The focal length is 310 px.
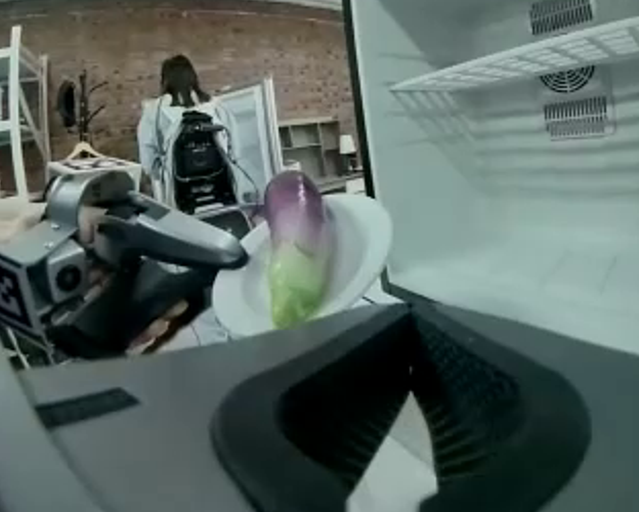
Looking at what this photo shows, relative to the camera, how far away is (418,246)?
43.4 centimetres

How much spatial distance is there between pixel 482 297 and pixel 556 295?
0.080 meters

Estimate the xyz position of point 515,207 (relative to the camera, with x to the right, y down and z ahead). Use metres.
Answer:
(0.310, -0.064, 0.430)

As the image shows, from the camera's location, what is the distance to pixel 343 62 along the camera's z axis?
116.81 inches

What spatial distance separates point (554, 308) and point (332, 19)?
11.931ft

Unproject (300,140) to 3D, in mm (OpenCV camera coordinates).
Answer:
(-225, -1100, 2932)

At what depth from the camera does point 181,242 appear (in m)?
0.226

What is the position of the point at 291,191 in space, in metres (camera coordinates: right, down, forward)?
(-0.021, -0.045, 0.225)

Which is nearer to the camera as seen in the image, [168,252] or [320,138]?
[168,252]

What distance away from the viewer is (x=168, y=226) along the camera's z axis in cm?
22.8

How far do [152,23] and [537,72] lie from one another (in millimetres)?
3074

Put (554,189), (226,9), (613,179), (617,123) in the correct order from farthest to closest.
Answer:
(226,9) → (554,189) → (613,179) → (617,123)

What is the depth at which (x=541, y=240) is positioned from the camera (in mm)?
401

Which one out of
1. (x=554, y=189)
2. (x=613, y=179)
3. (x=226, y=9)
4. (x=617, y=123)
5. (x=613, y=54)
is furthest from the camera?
(x=226, y=9)

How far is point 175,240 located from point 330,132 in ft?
10.073

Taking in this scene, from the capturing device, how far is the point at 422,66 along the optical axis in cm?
36.8

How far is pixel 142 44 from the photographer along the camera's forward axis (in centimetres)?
218.4

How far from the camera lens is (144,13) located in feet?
6.883

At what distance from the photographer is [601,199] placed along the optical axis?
0.985 ft

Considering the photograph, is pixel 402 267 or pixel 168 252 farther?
pixel 402 267

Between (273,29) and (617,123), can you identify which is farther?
(273,29)

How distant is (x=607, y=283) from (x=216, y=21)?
325.8cm

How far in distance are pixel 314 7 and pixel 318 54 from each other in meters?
0.552
